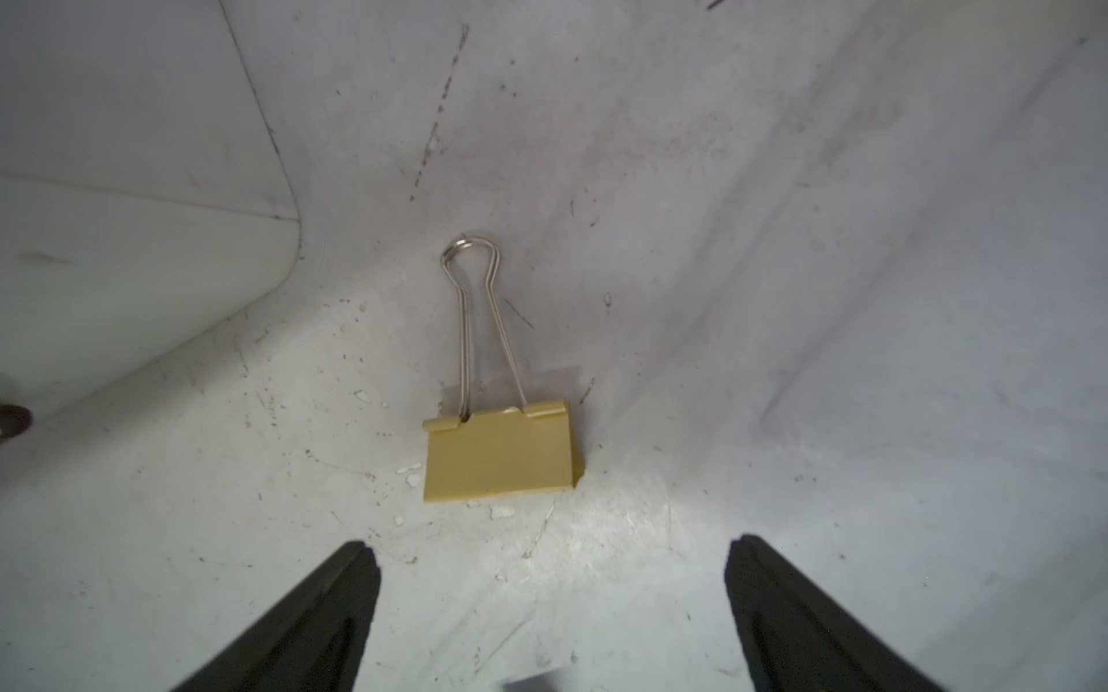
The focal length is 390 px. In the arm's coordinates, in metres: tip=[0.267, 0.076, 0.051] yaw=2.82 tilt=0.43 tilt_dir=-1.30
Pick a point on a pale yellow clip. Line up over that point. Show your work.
Pale yellow clip: at (505, 450)
Where the gripper would land: (578, 480)
Error right in the picture ≈ -0.021 m
Error up in the picture ≈ 0.013 m
Picture right, in the arm's axes = (cos(yaw), sin(yaw)) = (cos(2.82), sin(2.82)) = (-0.949, 0.316)
Picture up, in the arm's axes = (-sin(yaw), cos(yaw)) = (-0.316, -0.949)
Move = error right × picture right + error up × picture up = -0.021 × (-0.949, 0.316) + 0.013 × (-0.316, -0.949) = (0.016, -0.019) m
Goal = tip + move = (0.267, 0.076) + (0.016, -0.019) = (0.283, 0.057) m
Distance to move = √(0.016² + (-0.019)²) = 0.025 m
Lined up to begin with (within 0.02 m)? 0.025 ≥ 0.02, so no
